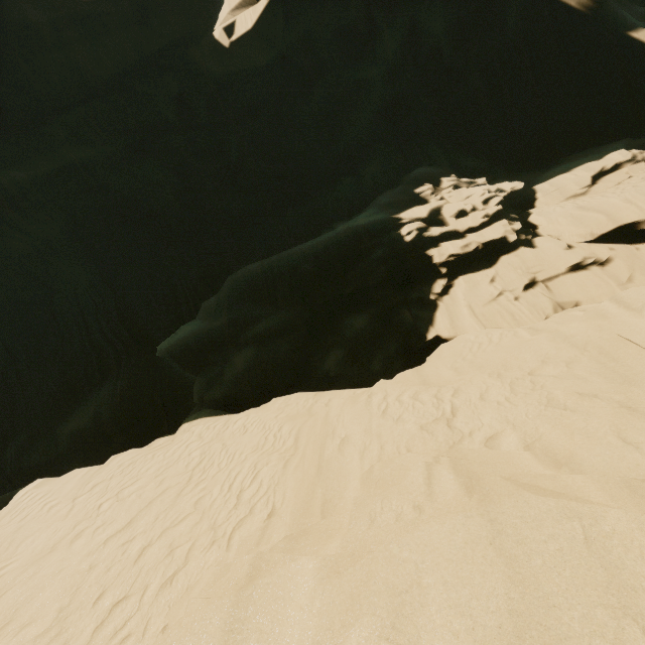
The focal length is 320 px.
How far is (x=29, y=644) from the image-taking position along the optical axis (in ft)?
16.4

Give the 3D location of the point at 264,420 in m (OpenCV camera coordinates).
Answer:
(-1.74, 2.95, 9.70)

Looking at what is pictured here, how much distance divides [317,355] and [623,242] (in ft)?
42.0

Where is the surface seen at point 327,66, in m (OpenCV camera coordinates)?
(0.25, -14.27, 17.94)

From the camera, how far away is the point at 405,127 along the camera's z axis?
19156mm

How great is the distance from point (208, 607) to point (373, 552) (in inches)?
51.5

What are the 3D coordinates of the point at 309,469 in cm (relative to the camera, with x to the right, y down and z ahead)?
(-24, 274, 604)

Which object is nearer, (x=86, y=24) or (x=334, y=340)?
(x=334, y=340)

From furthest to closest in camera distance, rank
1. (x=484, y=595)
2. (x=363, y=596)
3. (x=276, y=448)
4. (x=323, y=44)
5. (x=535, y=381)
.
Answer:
(x=323, y=44)
(x=276, y=448)
(x=535, y=381)
(x=363, y=596)
(x=484, y=595)

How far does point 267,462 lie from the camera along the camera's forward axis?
7.46 metres

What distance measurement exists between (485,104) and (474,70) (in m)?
1.93

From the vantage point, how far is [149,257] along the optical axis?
66.2 feet

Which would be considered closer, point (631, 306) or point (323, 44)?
point (631, 306)

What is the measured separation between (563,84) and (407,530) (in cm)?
2368

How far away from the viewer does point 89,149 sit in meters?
18.0

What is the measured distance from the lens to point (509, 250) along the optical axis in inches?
536

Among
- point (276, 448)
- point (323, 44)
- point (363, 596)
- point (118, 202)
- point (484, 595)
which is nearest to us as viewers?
point (484, 595)

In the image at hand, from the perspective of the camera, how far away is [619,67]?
643 inches

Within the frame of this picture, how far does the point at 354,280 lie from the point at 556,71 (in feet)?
51.7

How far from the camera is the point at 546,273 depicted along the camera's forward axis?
12.4 metres

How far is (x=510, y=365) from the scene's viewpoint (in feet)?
20.0

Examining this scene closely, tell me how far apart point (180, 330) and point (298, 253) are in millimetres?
7468

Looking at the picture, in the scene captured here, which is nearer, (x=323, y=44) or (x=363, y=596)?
(x=363, y=596)
